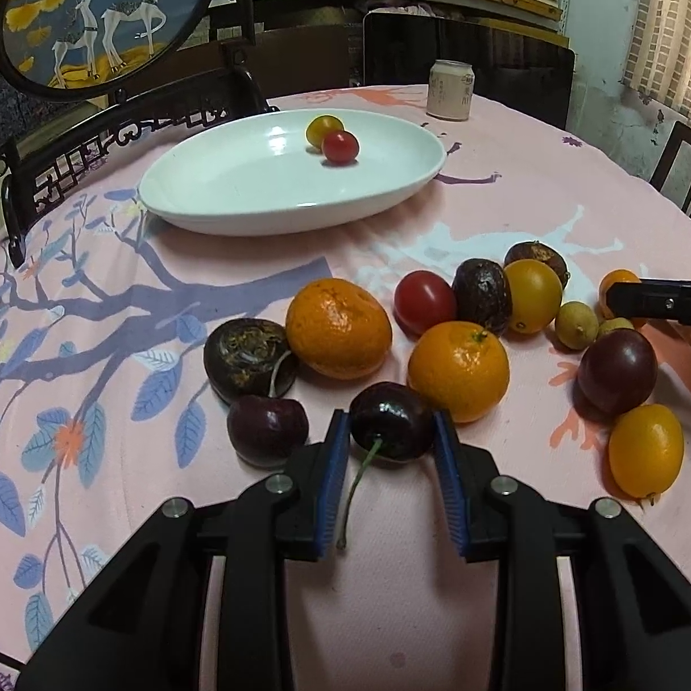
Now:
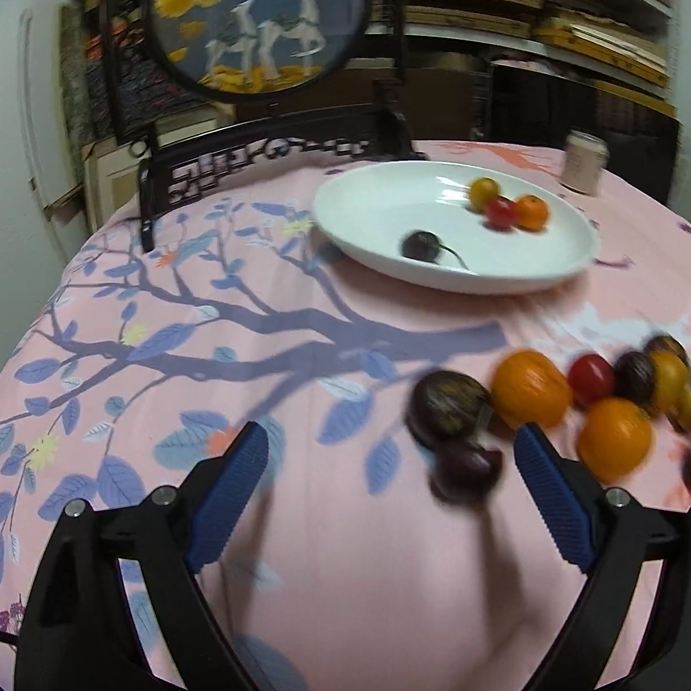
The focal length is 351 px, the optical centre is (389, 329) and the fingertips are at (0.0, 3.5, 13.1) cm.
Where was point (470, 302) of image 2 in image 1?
[293, 242]
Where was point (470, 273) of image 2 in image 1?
[286, 210]
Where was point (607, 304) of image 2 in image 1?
[463, 221]
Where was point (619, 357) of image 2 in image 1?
[459, 272]
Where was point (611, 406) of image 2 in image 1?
[445, 329]
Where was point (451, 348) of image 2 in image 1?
[266, 295]
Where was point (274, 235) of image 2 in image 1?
[119, 219]
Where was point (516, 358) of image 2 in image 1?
[306, 289]
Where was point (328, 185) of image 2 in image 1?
[163, 158]
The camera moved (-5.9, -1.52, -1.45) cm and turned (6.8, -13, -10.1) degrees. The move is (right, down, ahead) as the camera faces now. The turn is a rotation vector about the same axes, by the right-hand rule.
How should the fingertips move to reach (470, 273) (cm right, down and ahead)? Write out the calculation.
Same point in image 1: (286, 210)
Lens distortion: too large to triangulate
Depth ≈ 19.6 cm
Right of the camera ≈ 4.7 cm
Down from the camera ≈ -3.2 cm
From the fingertips = (right, down, depth) - fingertips = (4.7, -3.2, 19.6) - (0.0, 3.5, 13.1) = (4.7, -6.7, 6.5) cm
Between the fingers? no
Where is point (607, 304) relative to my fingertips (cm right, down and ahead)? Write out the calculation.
Same point in image 1: (463, 221)
Lens distortion: too large to triangulate
Depth ≈ 24.5 cm
Right of the camera ≈ 17.7 cm
Down from the camera ≈ -2.0 cm
From the fingertips = (right, down, depth) - fingertips = (17.7, -2.0, 24.5) - (0.0, 3.5, 13.1) = (17.7, -5.5, 11.4) cm
Between the fingers? no
